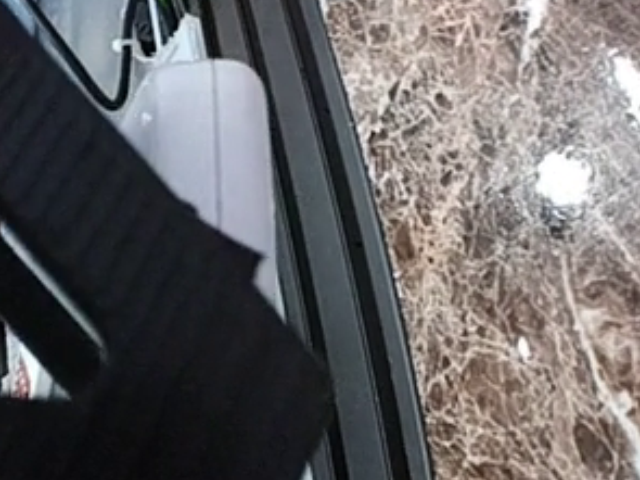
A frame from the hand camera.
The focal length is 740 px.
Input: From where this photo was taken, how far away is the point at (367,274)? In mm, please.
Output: 238 millimetres.
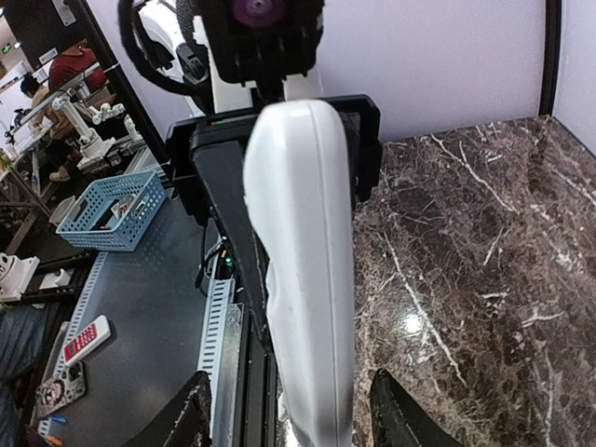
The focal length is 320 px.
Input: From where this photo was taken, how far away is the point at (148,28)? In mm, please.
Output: 327 millimetres.
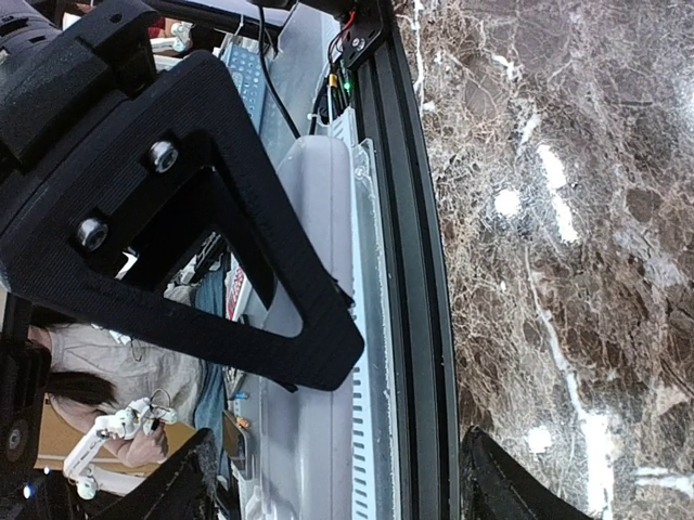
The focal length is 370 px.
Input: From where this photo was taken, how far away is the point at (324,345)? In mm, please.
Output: 83 millimetres.
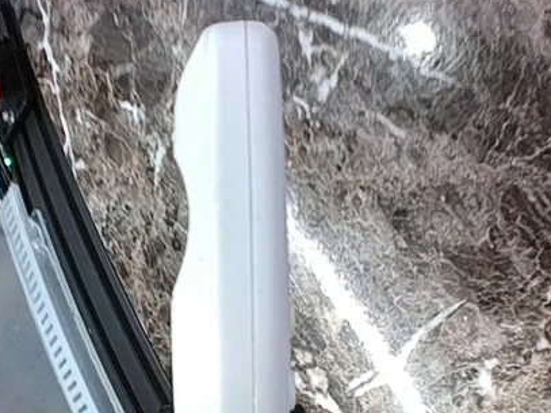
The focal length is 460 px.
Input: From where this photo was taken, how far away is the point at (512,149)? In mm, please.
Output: 184 millimetres.
